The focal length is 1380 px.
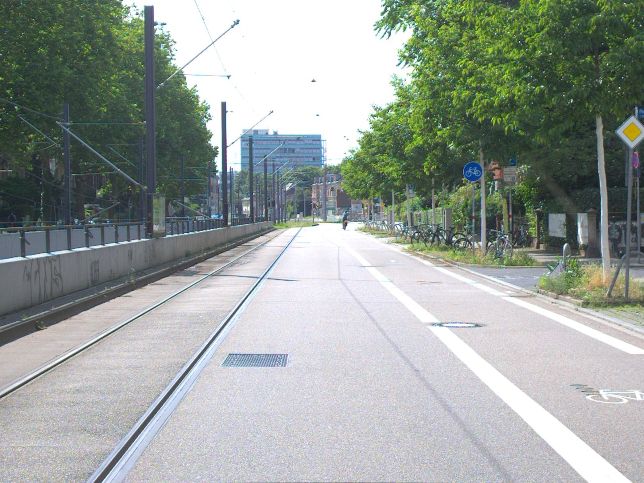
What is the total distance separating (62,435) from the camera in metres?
9.51

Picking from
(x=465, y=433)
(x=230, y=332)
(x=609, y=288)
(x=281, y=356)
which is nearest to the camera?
(x=465, y=433)

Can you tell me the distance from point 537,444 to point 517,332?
8.77 meters

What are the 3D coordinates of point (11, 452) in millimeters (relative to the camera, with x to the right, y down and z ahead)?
(-1961, 1322, 8717)

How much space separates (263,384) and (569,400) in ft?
8.97

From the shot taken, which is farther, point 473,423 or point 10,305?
point 10,305

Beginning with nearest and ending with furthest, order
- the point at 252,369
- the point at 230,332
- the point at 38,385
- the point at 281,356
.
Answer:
the point at 38,385, the point at 252,369, the point at 281,356, the point at 230,332

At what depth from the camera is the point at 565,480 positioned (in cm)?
795

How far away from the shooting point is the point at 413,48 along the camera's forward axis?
53.1m

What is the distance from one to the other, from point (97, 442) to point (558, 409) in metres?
3.77

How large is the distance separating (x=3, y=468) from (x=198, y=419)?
2.31 meters

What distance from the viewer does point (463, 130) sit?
4098cm

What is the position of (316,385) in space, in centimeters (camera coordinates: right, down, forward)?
(-4, 127, 1226)

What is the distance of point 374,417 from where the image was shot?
10420 mm

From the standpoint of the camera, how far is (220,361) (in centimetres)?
1418

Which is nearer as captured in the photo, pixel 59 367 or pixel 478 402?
pixel 478 402

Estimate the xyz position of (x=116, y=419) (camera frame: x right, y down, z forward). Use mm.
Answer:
(-1497, 1292, 10071)

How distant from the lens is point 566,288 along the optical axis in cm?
2553

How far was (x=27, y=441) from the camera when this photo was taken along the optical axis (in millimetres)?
9214

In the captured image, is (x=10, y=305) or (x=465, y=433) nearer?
(x=465, y=433)

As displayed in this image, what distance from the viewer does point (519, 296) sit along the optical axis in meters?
26.0

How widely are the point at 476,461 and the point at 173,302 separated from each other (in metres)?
15.7

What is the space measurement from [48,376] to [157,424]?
325cm
